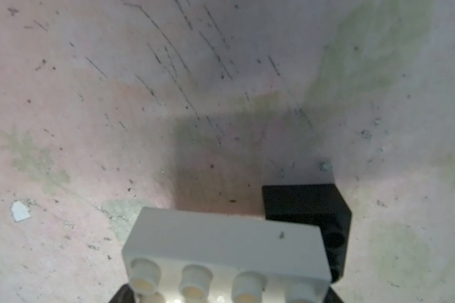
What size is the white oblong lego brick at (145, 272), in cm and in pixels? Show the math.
Physical span: about 1.1 cm
Opposite edges: (142, 294), (147, 259)
Span in pixels = sqrt((147 - 142)^2 + (294 - 259)^2) = 35 px
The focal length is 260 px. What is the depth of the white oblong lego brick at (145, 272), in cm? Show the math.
Distance from the camera = focal length * physical span / span in pixels = 260 * 1.1 / 35 = 8.2 cm
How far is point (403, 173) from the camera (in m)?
0.108
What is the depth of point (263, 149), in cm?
10.8
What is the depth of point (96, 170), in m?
0.118
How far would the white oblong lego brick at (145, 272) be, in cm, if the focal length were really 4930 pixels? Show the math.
Distance from the camera = focal length * physical span / span in pixels = 4930 * 1.1 / 35 = 154.9 cm
